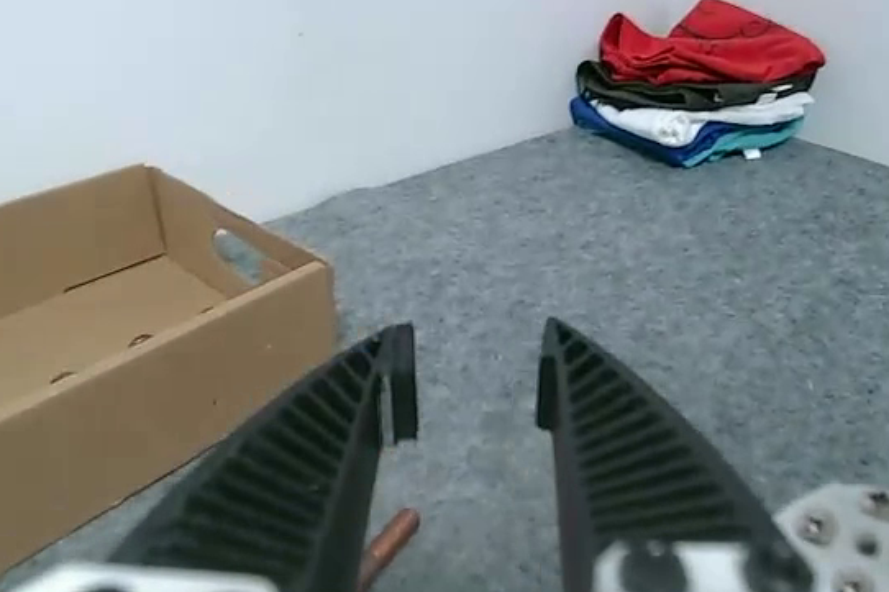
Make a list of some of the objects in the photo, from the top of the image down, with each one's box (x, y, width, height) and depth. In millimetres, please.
1. black folded shirt: [576, 61, 239, 51]; 695 mm
2. white folded shirt: [590, 92, 224, 56]; 619 mm
3. blue folded shirt: [569, 97, 235, 70]; 635 mm

